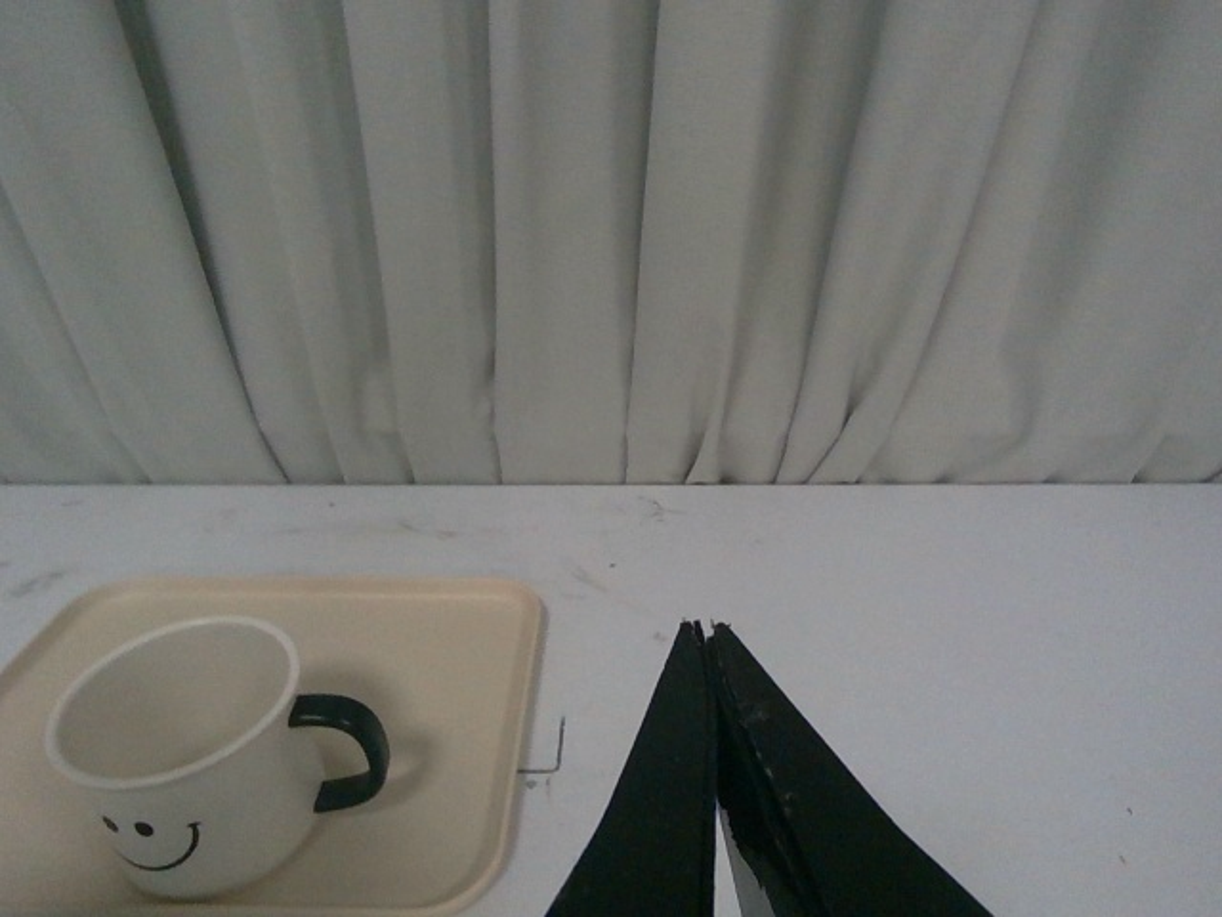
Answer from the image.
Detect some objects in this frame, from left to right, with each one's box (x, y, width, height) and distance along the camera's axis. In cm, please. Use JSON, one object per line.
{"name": "beige tray", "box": [0, 579, 542, 338], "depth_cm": 44.9}
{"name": "white curtain", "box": [0, 0, 1222, 483], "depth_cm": 46.7}
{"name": "white smiley mug", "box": [46, 617, 344, 283], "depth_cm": 34.6}

